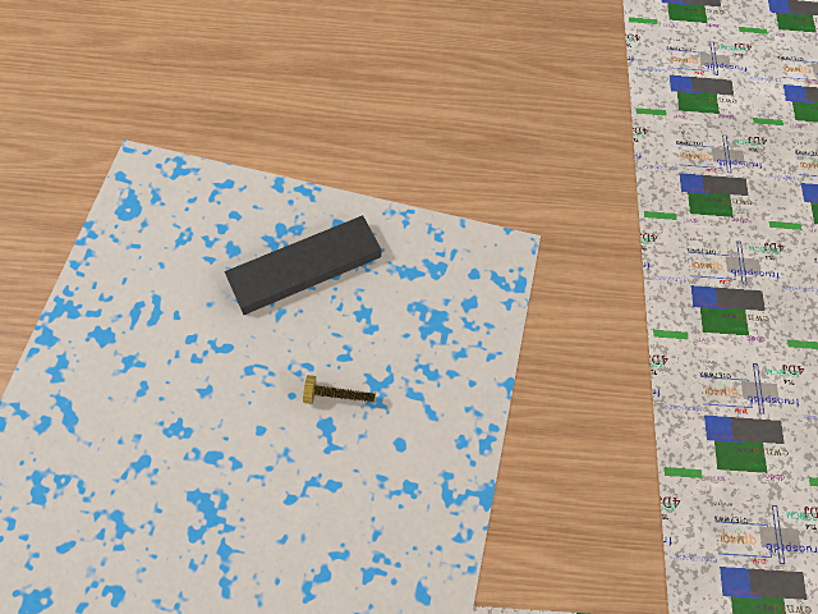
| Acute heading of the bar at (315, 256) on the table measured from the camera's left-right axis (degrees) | 27 |
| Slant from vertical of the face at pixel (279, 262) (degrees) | 90 |
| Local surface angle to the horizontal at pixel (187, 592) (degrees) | 0 |
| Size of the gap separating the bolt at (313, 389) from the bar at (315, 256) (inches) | 1.9 |
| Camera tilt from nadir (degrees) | 23 |
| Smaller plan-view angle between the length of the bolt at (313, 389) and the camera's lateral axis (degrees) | 7 |
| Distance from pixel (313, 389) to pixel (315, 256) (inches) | 3.0 |
